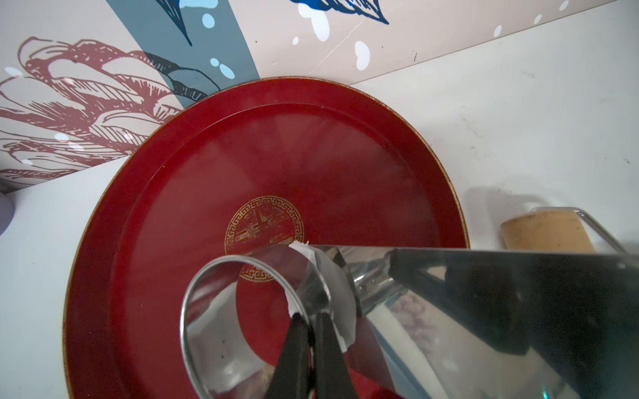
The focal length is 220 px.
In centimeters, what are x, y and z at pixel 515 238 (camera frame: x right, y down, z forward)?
(13.4, 2.7, 14.9)

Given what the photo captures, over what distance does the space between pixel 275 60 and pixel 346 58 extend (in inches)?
3.03

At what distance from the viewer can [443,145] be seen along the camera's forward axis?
0.210 meters

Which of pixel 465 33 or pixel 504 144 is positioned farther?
pixel 465 33

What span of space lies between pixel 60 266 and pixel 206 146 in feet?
0.563

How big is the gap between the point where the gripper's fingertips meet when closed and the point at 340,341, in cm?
1.7

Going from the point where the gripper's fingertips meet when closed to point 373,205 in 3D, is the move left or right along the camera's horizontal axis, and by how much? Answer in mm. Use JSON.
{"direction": "right", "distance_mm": 50}

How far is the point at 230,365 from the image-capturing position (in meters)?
0.124

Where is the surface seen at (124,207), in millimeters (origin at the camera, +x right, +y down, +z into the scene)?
(-182, 12, 214)

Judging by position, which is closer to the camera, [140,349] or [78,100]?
[140,349]

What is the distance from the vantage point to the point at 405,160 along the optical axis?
7.86 inches

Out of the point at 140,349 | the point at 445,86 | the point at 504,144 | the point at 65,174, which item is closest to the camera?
the point at 140,349

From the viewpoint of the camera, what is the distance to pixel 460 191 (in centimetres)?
19.1

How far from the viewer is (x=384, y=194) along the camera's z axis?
0.638 feet

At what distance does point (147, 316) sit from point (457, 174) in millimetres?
284

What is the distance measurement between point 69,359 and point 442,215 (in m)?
0.282

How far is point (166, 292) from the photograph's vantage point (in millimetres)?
187

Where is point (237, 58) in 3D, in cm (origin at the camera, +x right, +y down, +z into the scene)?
(-7.6, -12.6, 22.0)

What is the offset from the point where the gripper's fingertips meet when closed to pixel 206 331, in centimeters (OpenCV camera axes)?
(-6.0, 1.9, 2.8)

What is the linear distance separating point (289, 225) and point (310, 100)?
0.419 ft

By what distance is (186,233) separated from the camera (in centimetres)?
20.6

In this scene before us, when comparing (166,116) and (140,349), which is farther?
(166,116)

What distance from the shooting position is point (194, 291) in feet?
0.365

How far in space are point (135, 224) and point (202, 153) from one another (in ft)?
0.295

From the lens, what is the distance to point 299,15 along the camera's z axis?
20.6 cm

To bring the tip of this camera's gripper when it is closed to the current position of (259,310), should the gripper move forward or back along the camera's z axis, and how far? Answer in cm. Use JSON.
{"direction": "forward", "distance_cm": 7.6}

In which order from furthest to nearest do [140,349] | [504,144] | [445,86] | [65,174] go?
[65,174]
[445,86]
[504,144]
[140,349]
